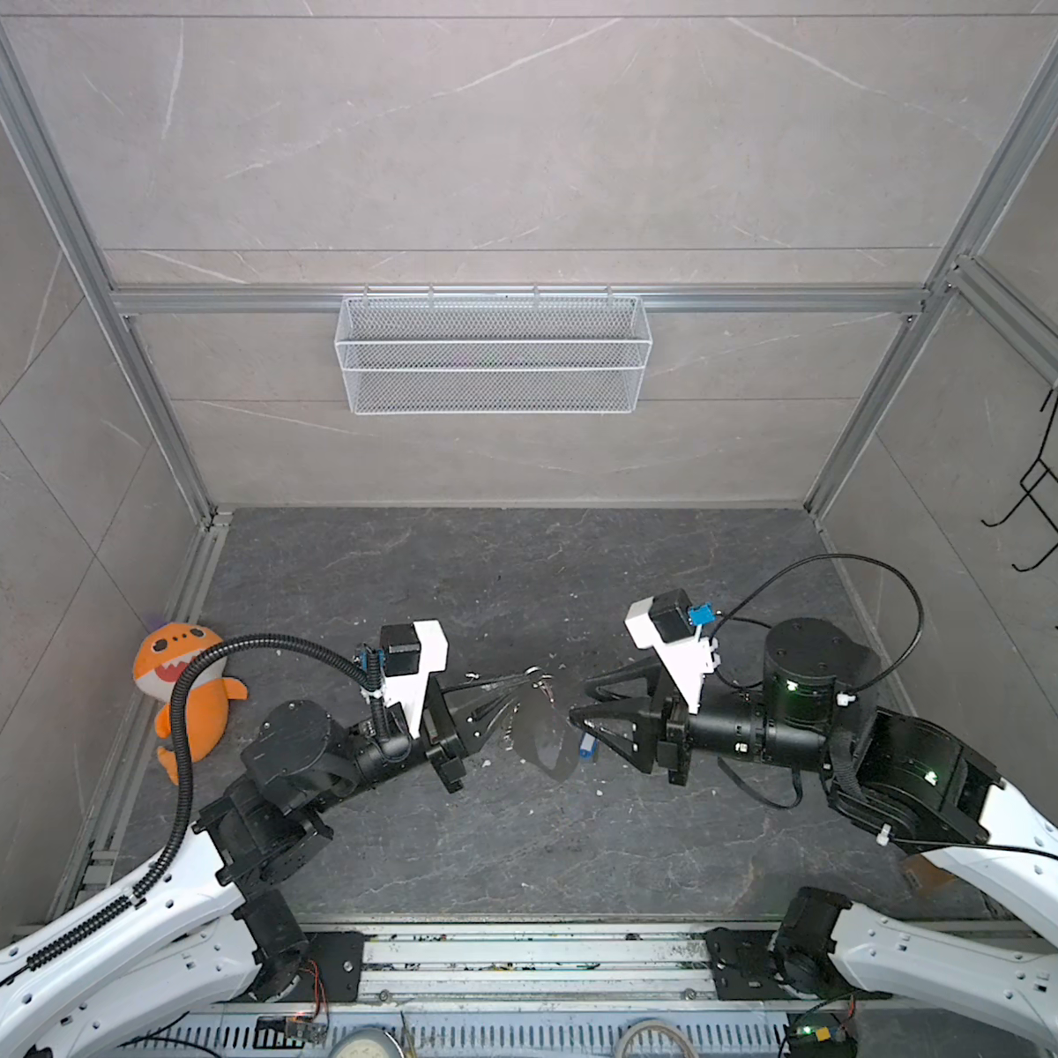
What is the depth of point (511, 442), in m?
1.15
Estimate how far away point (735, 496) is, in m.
1.25
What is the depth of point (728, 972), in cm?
74.5
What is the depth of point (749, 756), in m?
0.51
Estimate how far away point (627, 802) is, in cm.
87.4
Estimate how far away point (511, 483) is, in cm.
120.3
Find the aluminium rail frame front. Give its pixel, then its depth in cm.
(634, 988), 74.0 cm
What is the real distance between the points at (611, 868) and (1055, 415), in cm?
76.0
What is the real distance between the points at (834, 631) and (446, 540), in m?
0.81
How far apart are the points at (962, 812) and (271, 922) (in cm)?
62.1
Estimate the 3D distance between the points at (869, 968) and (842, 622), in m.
0.59
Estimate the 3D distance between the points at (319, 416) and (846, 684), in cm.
93.5
